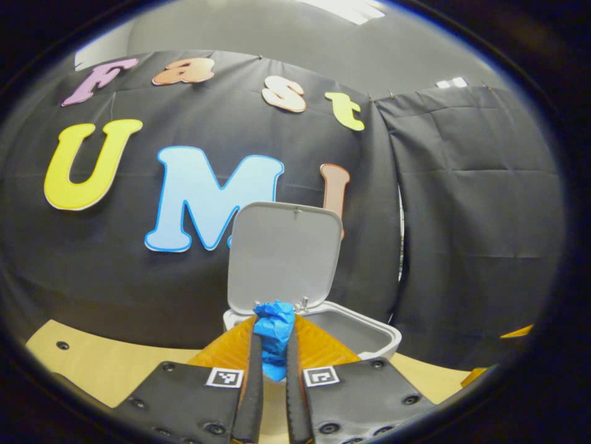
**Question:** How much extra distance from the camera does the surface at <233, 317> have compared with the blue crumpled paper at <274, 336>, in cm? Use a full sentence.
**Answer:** With the blue crumpled paper at <274, 336> set to zero depth, the surface at <233, 317> sits at 18.0 centimetres.

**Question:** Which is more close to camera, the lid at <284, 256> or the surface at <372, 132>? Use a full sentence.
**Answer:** From the camera's viewpoint, the closer of the lid at <284, 256> and the surface at <372, 132> is the lid at <284, 256>.

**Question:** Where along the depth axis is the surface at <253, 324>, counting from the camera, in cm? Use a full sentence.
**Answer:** The surface at <253, 324> has a depth from the camera of 11.0 centimetres.

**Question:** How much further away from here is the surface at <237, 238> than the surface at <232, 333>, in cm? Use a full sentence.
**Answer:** Compared with the surface at <232, 333>, the surface at <237, 238> is farther from the lens by 18.7 centimetres.

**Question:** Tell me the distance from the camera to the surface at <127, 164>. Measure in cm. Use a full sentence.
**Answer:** The surface at <127, 164> sits 37.5 centimetres from the camera.

